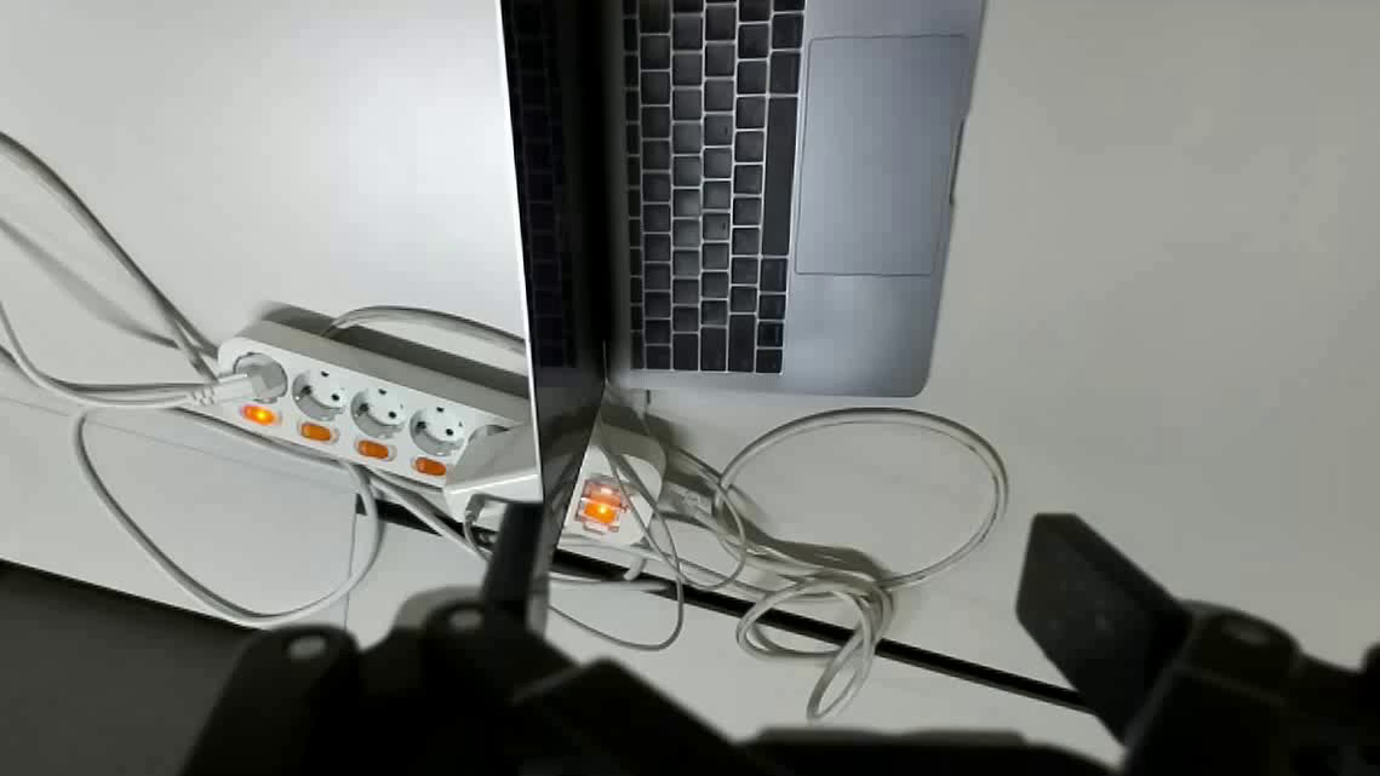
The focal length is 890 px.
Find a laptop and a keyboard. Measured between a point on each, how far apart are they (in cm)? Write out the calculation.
Laptop: pixel (784, 101), depth ≈ 51.4 cm
Keyboard: pixel (714, 50), depth ≈ 50.6 cm
Offset across the image ≈ 4.9 cm
Depth offset = 51.4 - 50.6 = 0.8 cm
Straight-line distance = √(offset across the image² + depth offset²) = √(4.9² + 0.8²) = 5.0 cm
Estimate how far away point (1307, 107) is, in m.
0.482
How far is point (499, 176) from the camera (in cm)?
56.8
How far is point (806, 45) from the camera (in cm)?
49.9
